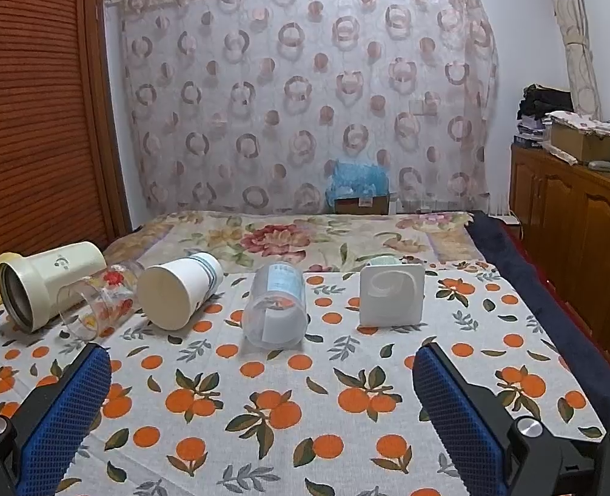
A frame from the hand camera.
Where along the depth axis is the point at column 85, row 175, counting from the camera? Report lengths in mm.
1224 millimeters

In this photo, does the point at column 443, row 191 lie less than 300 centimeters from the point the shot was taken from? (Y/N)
Y

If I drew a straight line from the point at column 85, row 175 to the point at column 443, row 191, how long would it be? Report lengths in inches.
74.9 inches

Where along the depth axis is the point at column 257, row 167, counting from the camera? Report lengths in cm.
223.6 centimeters

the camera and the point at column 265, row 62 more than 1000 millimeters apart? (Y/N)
Y

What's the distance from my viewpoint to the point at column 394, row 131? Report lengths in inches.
82.0 inches

